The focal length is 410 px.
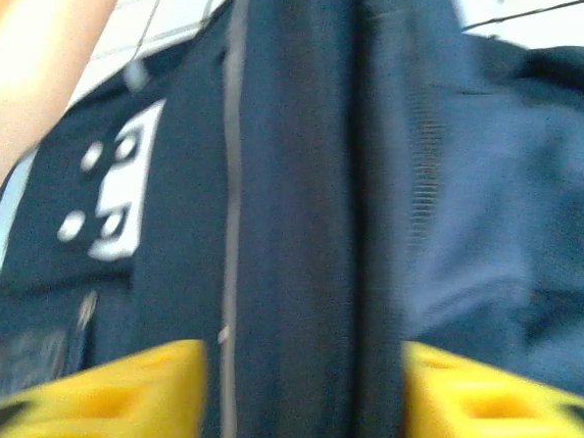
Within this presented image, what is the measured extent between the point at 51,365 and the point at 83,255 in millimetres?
70

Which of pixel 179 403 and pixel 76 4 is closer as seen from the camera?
pixel 179 403

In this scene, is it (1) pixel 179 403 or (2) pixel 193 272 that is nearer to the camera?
(1) pixel 179 403

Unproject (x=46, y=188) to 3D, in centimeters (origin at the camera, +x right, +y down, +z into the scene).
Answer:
(-19.5, -2.4, 31.6)

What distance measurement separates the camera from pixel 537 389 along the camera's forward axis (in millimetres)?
71

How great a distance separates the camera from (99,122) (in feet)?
1.084

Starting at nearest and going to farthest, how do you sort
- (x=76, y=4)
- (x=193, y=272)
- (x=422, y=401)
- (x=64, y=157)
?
(x=422, y=401)
(x=193, y=272)
(x=64, y=157)
(x=76, y=4)

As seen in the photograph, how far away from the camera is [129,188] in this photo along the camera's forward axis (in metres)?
0.276

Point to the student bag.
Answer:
(299,226)

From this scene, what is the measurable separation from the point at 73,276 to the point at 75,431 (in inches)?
9.34

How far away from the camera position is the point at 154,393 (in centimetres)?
6.8

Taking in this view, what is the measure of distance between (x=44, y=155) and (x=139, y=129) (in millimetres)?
103

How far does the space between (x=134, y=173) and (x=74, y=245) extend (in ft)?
0.215

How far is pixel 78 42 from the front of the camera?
554 mm

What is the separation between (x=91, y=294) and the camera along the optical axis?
0.254 metres

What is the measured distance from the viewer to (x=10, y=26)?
483mm

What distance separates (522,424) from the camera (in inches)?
2.40

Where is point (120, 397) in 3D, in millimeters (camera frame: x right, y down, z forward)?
(-30, 32, 71)
